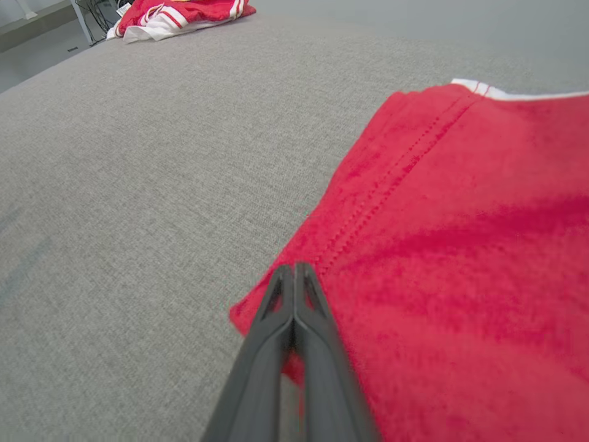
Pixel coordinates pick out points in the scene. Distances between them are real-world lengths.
Q: What's the length of the vector from the point at [189, 418] to the point at [258, 36]? Tell me briefly.
A: roughly 34.0 centimetres
Q: The point at [13, 57] further away than the point at [189, 418]? True or false?
A: True.
Q: What's the camera depth reading for the point at [119, 345]? Tell me briefly.
A: Approximately 11.8 centimetres.
